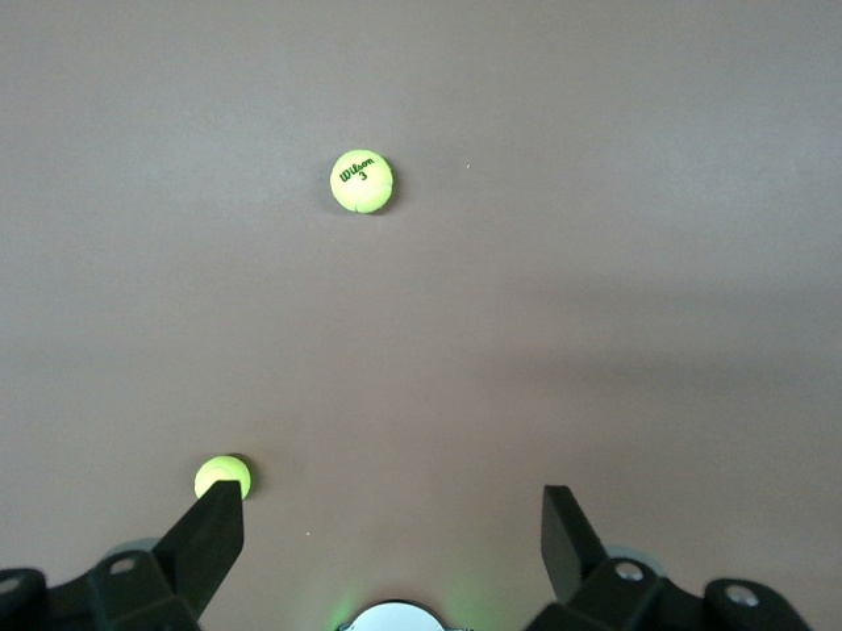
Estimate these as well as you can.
What's the actual width across the ball @ (361, 176), in cm? No need to be exact. Number only.
Answer: 7
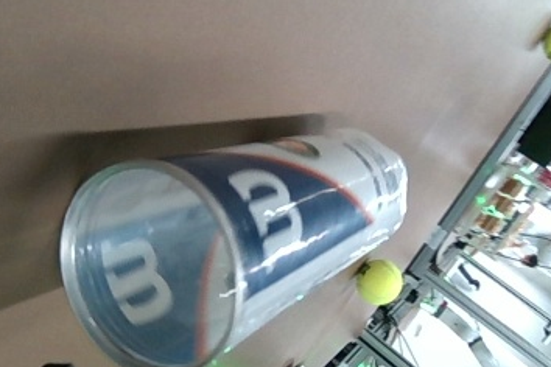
What's the actual width across the can, in cm? No need to be exact. Number only.
Answer: 7
